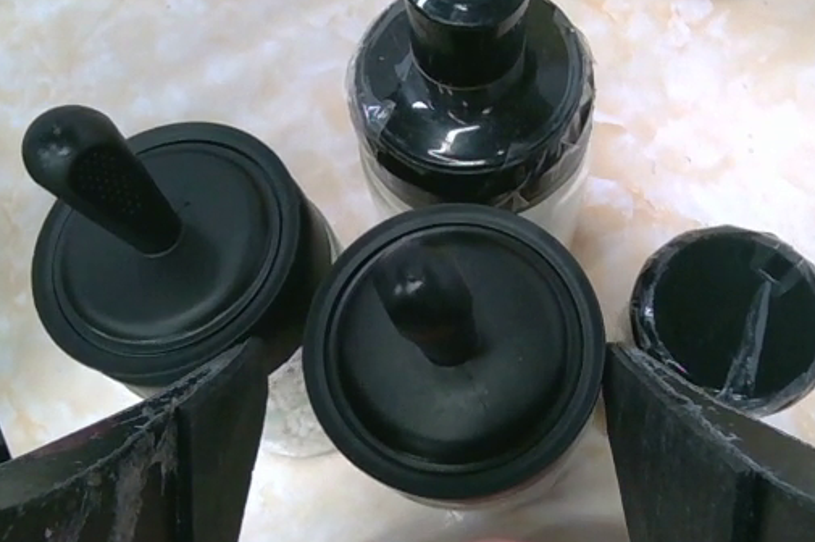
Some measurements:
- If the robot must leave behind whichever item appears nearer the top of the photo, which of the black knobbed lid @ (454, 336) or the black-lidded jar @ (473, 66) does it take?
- the black knobbed lid
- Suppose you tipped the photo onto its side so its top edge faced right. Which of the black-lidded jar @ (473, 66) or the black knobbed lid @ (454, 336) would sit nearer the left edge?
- the black knobbed lid
